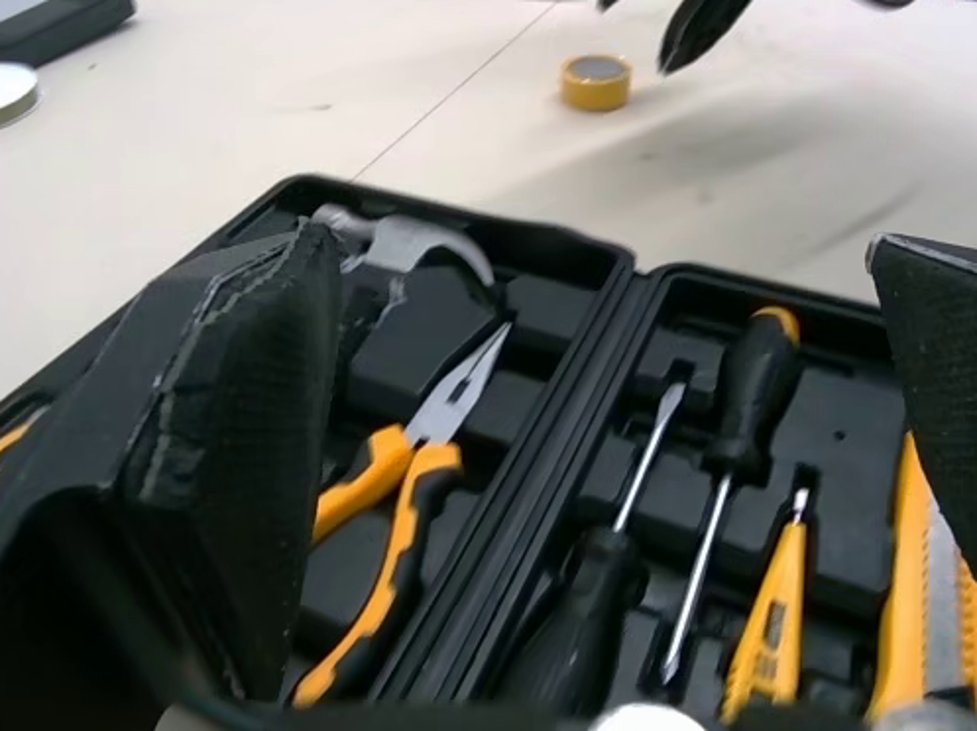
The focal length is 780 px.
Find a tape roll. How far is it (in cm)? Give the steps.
Location: (592, 81)
Opposite edges: (561, 83), (630, 83)
Apparent span = 630 - 561 = 69 px
True span: about 4.5 cm
Depth = focal length * true span / apparent span = 780 * 4.5 / 69 = 50.9 cm
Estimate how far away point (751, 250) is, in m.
0.382
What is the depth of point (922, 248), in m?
0.088
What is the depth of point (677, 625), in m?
0.216
